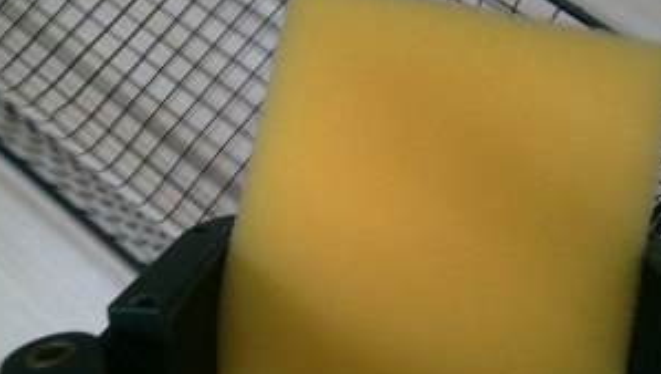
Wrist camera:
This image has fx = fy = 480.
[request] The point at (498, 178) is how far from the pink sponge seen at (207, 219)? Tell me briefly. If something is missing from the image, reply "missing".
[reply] missing
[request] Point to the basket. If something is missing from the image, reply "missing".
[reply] (65, 76)
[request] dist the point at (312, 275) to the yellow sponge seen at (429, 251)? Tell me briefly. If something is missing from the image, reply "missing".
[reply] Close to 2.0 centimeters.
